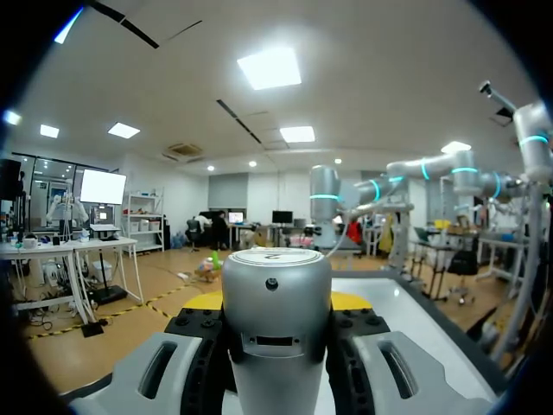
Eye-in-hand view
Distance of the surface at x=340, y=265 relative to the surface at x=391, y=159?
Around 302.1 centimeters
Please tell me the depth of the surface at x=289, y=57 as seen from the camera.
Around 132.0 centimeters
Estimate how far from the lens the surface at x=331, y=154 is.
Around 407.1 centimeters
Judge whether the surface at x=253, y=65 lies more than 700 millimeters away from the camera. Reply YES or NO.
YES
